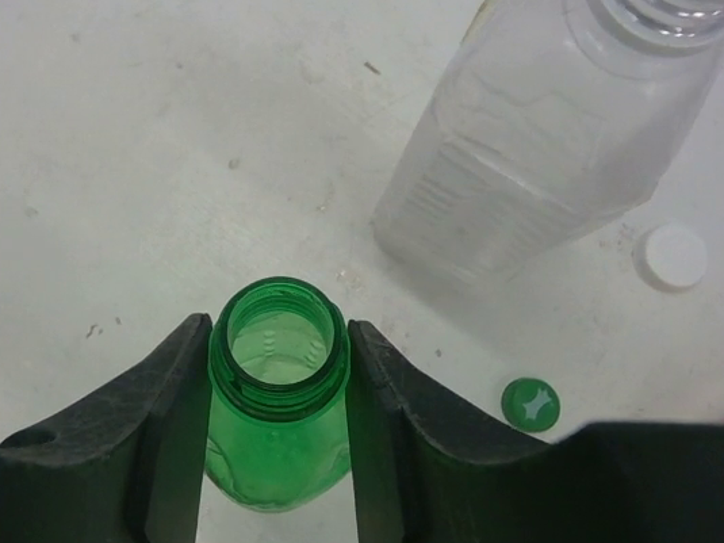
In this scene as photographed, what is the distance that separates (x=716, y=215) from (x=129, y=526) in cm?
41.2

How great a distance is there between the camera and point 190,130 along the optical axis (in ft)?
1.165

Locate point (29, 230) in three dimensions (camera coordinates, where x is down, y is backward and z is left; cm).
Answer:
(-2.4, -32.9, 19.9)

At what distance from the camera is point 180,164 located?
0.350 meters

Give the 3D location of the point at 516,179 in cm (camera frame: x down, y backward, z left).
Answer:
(-3.3, -21.6, -5.4)

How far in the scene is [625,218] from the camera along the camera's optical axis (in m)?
0.382

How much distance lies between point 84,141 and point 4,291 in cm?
10.3

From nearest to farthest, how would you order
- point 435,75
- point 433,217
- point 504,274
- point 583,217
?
point 583,217, point 433,217, point 504,274, point 435,75

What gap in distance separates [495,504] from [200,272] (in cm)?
30.9

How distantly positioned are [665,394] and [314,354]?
0.299m

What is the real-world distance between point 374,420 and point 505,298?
0.910ft

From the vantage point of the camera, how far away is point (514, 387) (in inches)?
13.53

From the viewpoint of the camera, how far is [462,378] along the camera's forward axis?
348mm

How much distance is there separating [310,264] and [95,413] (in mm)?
269

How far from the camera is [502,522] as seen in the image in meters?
0.051

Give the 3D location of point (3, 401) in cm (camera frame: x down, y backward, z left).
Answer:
(7.4, -30.9, 20.2)

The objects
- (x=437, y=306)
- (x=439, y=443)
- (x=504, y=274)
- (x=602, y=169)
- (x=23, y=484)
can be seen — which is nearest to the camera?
(x=23, y=484)

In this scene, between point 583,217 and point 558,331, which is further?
point 558,331

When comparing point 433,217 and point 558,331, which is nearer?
point 433,217

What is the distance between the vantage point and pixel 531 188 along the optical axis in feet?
0.708

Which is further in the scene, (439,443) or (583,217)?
(583,217)

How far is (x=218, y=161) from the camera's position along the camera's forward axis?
0.354 meters

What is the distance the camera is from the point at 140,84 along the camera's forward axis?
1.170ft
